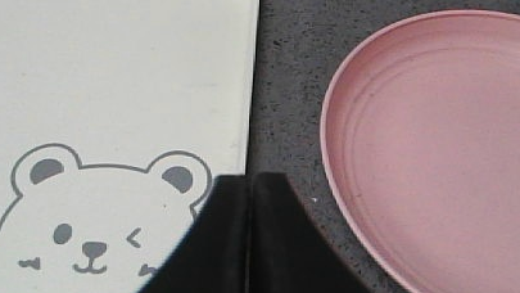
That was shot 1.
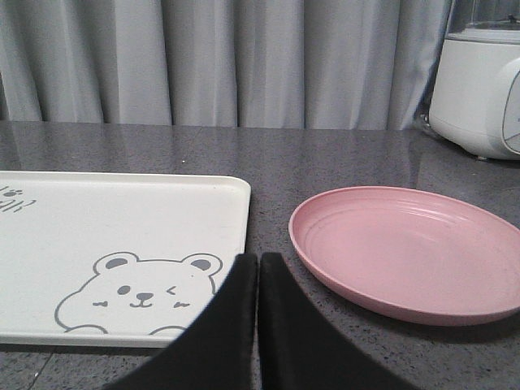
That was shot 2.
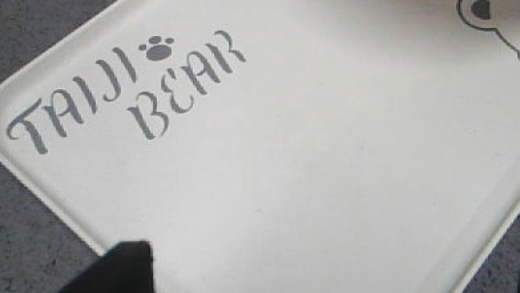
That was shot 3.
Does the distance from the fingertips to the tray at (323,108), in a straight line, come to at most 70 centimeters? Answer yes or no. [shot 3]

yes

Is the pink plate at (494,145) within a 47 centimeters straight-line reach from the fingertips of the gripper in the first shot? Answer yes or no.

yes

